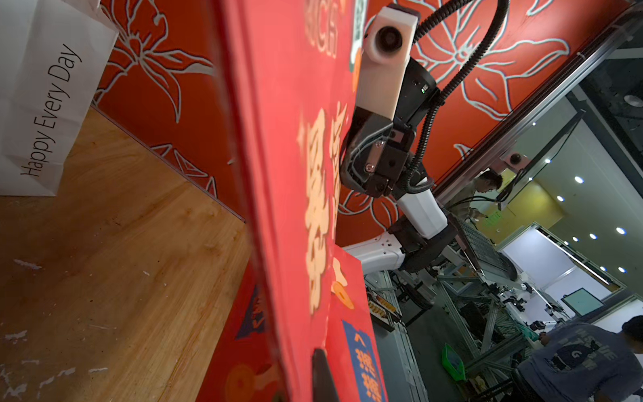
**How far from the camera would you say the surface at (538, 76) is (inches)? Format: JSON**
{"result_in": 26.4}

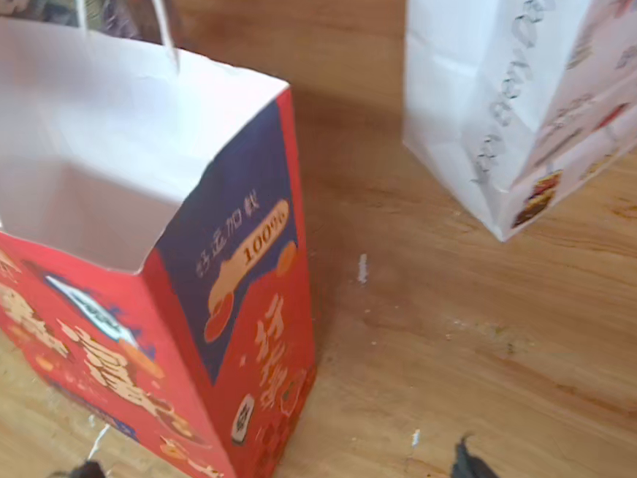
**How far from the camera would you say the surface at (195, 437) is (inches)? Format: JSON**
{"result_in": 11.3}

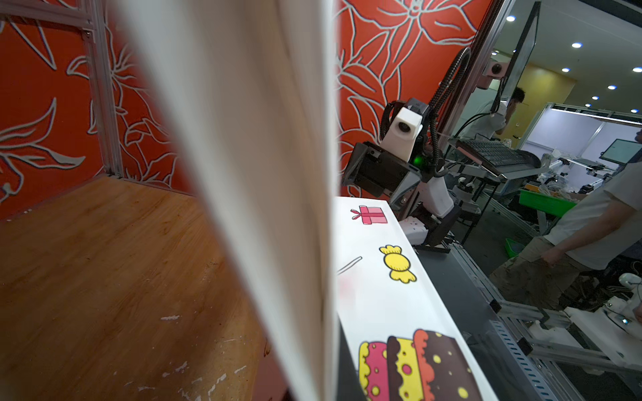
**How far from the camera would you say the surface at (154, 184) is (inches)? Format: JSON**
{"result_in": 31.7}

